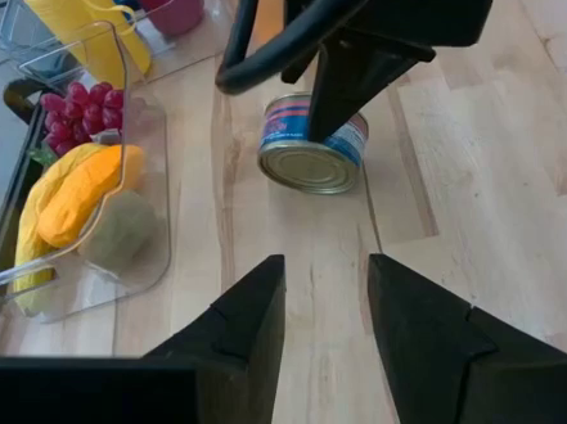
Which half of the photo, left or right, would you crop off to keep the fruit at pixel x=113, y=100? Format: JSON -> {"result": "right"}
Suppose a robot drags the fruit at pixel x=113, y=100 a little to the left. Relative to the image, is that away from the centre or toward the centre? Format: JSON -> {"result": "away from the centre"}
